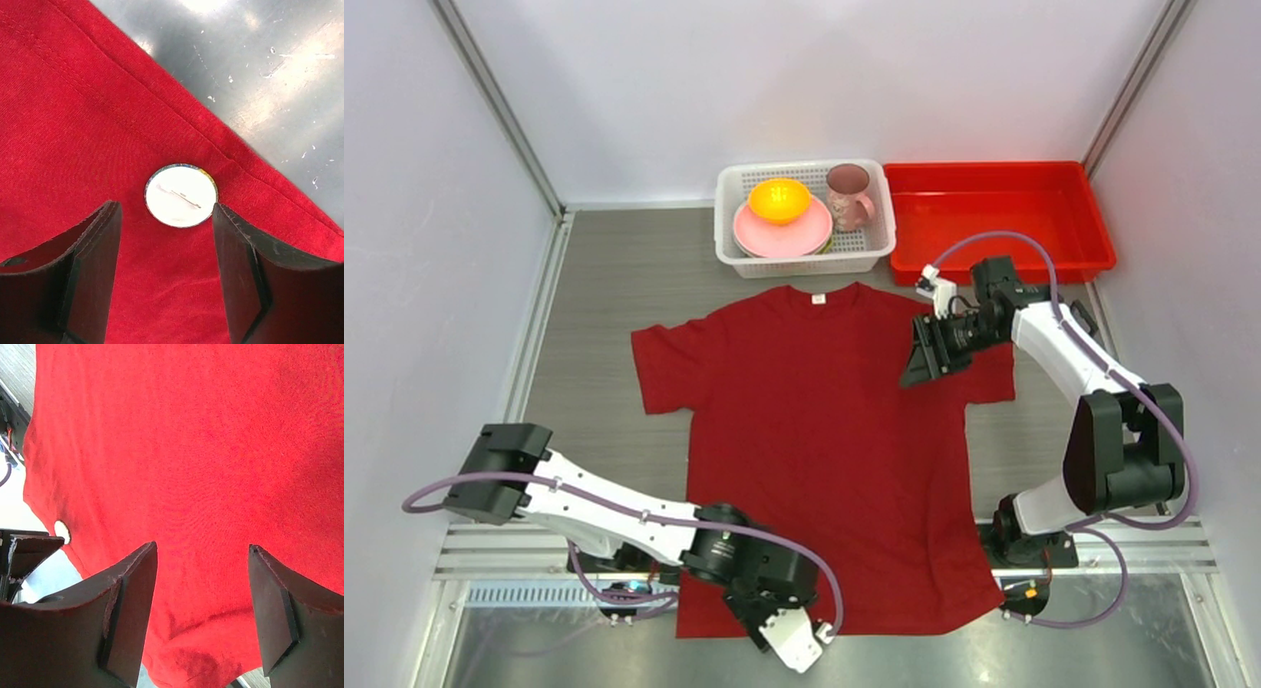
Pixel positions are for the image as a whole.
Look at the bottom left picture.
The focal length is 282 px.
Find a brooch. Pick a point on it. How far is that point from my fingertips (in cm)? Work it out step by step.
Where the fingertips would meet: pixel (200, 549), depth ≈ 14.9 cm
Brooch: pixel (62, 532), depth ≈ 47.8 cm
Ahead = object depth − fingertip depth = 47.8 − 14.9 = 32.9 cm
Right of the fingertips ≈ -24.3 cm
Down from the fingertips ≈ 1.0 cm
Distance = √(ahead² + right² + down²) = √(32.9² + (-24.3)² + 1.0²) = 40.9 cm
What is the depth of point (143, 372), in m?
0.275
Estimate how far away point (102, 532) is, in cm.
40.3
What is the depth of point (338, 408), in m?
0.183
